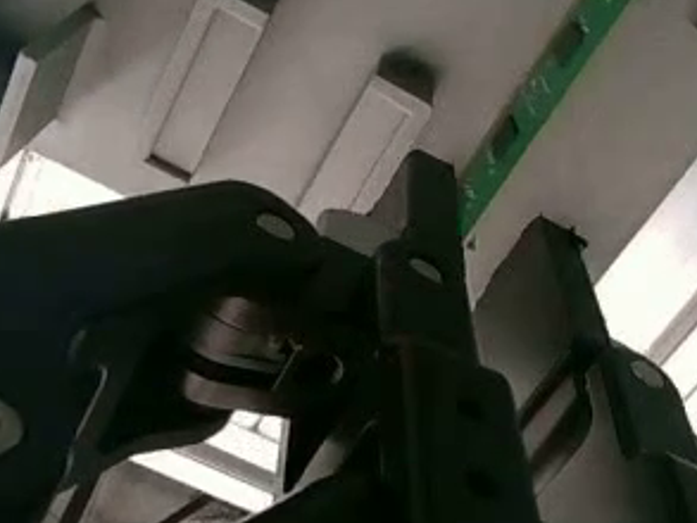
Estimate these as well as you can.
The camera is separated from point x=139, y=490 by fifty-seven inches.
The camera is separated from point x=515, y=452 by four inches.
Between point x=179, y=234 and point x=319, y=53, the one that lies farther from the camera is point x=319, y=53.
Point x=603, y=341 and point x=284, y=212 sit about two inches from each other.
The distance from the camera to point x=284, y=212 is five inches.
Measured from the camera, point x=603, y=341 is five inches away.
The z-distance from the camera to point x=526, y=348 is five inches.
